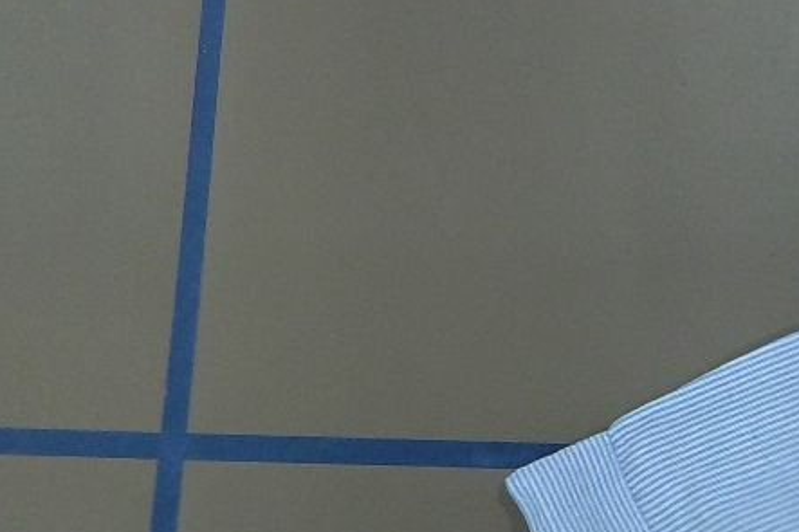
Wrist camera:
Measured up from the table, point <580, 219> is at 0 mm.
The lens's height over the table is 334 mm.
